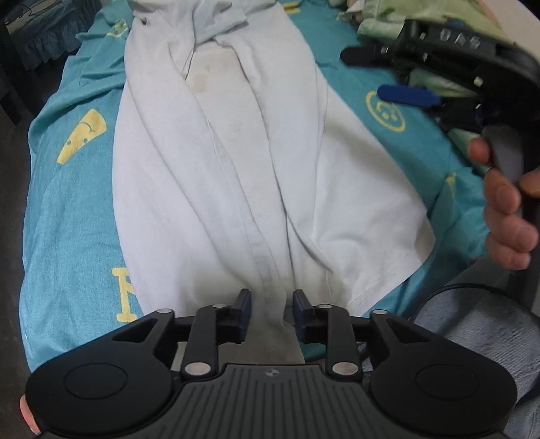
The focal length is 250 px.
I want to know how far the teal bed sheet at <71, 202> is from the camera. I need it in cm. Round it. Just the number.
18
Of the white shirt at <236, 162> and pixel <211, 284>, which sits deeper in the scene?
white shirt at <236, 162>
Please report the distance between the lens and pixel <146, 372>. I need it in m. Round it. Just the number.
0.05
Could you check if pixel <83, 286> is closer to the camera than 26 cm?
Yep
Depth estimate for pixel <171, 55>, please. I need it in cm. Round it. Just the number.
24
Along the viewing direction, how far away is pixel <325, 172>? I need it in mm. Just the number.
224
